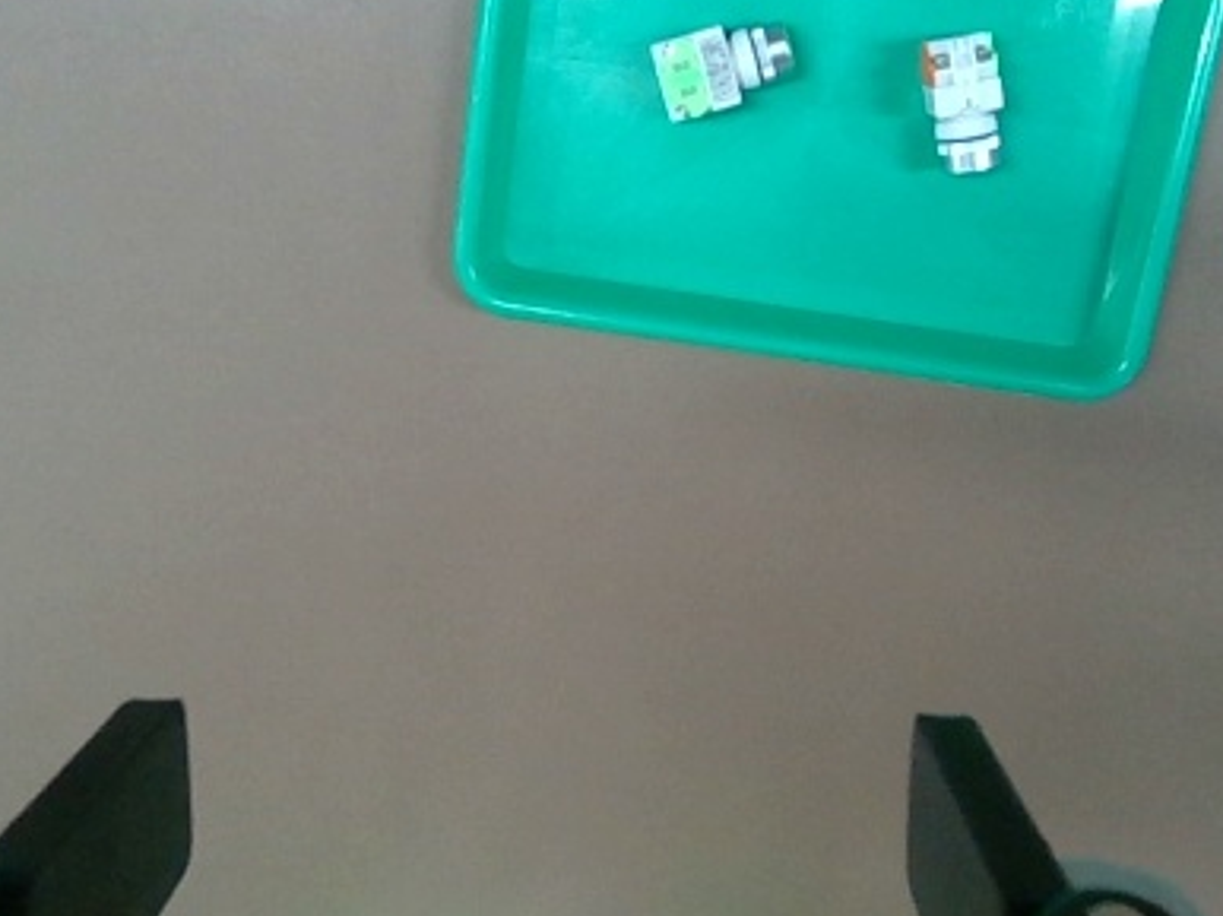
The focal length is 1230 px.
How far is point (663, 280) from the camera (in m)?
0.62
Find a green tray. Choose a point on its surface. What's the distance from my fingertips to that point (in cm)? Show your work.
Where the fingertips would meet: pixel (550, 785), depth ≈ 16.4 cm
Green tray: pixel (784, 226), depth ≈ 60.8 cm
Forward = object depth − fingertip depth = 60.8 − 16.4 = 44.4 cm
Right of the fingertips ≈ 8.8 cm
Down from the fingertips ≈ -10.9 cm
Straight-line distance = √(forward² + right² + down²) = √(44.4² + 8.8² + (-10.9)²) = 46.6 cm
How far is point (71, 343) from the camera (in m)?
0.64
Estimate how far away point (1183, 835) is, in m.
0.67
